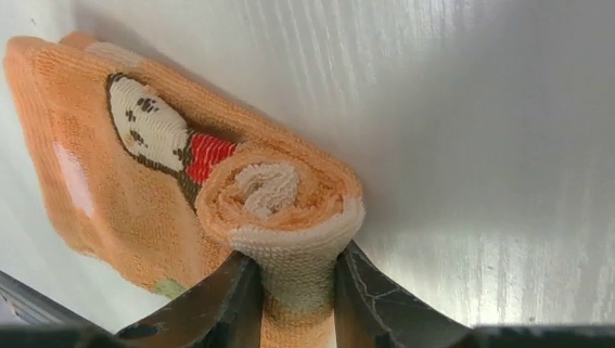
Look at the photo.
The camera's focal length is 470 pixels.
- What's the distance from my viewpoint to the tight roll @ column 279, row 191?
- About 13.4 cm
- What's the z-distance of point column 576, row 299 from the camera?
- About 11.7 cm
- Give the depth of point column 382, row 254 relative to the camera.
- About 14.9 cm
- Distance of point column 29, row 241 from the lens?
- About 39.4 cm
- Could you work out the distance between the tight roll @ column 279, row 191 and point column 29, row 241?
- About 35.1 cm
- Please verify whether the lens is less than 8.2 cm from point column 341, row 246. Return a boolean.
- False
